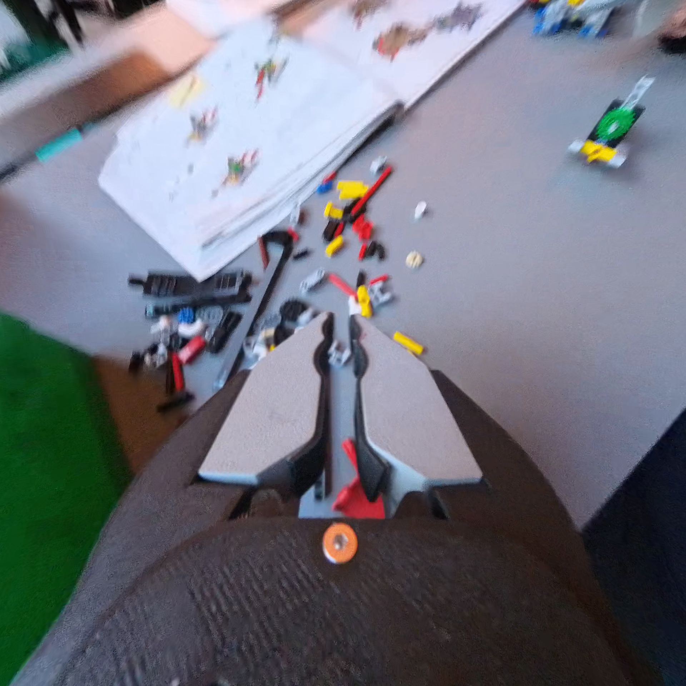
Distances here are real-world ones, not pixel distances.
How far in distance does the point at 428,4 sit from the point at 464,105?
18.3cm

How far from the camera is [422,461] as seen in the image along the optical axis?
67mm

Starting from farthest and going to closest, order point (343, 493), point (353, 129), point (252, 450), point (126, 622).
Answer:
1. point (353, 129)
2. point (343, 493)
3. point (252, 450)
4. point (126, 622)

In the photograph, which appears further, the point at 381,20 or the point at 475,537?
the point at 381,20

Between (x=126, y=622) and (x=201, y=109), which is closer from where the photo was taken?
(x=126, y=622)

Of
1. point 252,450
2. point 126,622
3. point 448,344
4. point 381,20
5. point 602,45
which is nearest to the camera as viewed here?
point 126,622

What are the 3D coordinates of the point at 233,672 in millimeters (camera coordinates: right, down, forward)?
(-14, 43, 38)

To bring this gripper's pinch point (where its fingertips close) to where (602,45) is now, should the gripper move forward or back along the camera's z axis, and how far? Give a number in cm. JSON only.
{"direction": "forward", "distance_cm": 15.4}

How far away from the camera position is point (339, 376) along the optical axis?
211 millimetres

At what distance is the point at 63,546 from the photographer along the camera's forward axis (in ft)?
0.42

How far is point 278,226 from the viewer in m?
0.26

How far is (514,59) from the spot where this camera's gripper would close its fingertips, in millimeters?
382

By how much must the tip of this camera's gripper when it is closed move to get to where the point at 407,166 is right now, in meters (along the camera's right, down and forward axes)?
(0.061, -0.153, 0.121)

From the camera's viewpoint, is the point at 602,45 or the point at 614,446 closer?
the point at 614,446

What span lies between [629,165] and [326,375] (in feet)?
1.05

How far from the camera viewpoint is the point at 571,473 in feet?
0.58

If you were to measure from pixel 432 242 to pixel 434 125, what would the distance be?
14.2cm

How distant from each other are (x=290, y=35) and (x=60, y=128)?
11.41 inches

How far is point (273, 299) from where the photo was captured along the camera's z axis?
23.7 centimetres

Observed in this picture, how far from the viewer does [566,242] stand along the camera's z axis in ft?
0.76

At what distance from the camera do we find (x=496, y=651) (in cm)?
3.9

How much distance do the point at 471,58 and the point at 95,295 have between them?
0.46 meters

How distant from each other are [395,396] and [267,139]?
1.031ft

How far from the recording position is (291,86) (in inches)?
11.77

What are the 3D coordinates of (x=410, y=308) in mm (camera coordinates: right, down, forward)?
(53, -27, 225)

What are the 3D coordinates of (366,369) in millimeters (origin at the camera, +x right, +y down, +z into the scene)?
(8, 9, 97)

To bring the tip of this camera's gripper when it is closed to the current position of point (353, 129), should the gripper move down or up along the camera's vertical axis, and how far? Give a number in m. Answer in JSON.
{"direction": "up", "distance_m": 0.191}
